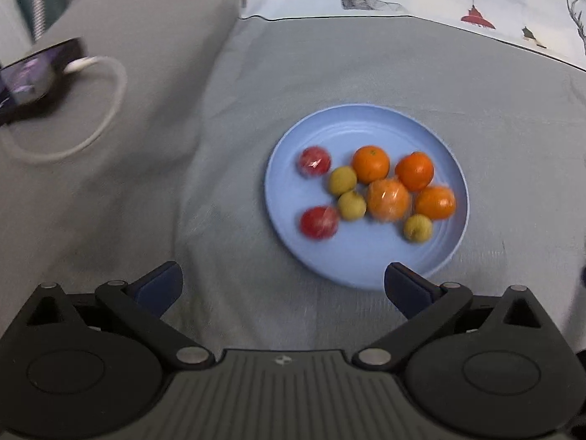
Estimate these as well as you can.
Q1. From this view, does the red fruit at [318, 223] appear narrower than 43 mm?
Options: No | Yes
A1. Yes

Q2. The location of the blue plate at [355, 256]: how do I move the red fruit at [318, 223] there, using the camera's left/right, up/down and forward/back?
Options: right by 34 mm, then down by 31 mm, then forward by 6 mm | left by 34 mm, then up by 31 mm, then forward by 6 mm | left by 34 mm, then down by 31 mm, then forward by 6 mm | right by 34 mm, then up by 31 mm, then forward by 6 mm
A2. right by 34 mm, then down by 31 mm, then forward by 6 mm

